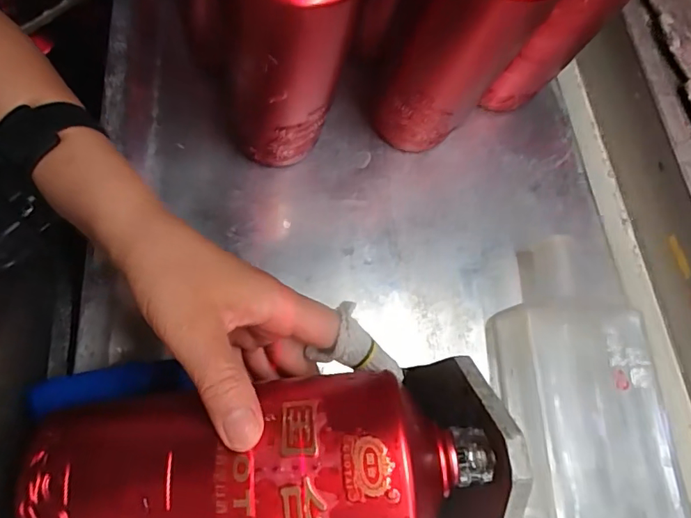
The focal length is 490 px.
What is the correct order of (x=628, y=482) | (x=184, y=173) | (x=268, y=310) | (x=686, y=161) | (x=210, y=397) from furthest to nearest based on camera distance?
(x=686, y=161), (x=184, y=173), (x=628, y=482), (x=268, y=310), (x=210, y=397)

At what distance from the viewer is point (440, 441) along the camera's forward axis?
246 millimetres

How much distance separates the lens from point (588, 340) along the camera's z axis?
1.146 ft

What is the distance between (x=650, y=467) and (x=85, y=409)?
33.1 cm

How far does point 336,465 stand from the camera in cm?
20.9

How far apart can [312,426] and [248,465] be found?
0.03 metres

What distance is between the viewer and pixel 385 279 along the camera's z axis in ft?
1.26

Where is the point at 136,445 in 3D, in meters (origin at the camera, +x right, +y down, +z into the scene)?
(-0.099, 0.087, 0.231)

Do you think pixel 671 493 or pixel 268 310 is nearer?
pixel 268 310

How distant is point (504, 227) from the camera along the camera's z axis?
0.41 meters

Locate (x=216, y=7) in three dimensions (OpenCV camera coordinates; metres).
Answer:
(-0.085, -0.166, 0.299)

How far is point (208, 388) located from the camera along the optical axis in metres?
0.21

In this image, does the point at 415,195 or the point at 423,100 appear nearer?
the point at 423,100

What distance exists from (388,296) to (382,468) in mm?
184

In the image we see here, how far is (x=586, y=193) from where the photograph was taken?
437 mm

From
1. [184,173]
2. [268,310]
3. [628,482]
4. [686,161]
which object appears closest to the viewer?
[268,310]

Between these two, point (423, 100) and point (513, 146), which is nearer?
point (423, 100)

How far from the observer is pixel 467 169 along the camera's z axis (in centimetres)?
42.1

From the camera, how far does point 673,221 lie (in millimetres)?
421

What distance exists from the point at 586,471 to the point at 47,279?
35.5 centimetres

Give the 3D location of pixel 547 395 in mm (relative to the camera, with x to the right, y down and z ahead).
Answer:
(126, 84, 333)

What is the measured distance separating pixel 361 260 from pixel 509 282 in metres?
0.12

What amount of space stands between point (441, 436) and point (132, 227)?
181mm
